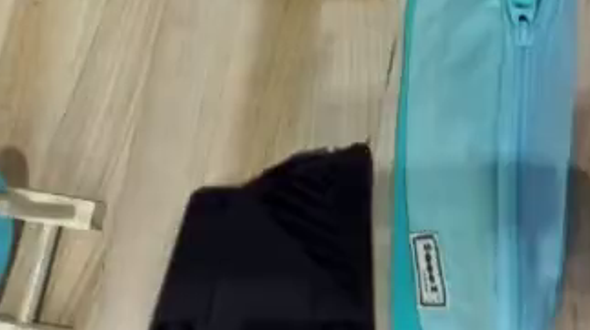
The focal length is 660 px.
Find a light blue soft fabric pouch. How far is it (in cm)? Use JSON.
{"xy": [486, 79], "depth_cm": 28.5}
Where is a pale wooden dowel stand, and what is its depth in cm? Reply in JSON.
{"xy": [17, 205], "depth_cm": 32.9}
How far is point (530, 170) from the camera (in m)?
0.271
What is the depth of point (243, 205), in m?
0.156
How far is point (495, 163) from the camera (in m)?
0.268
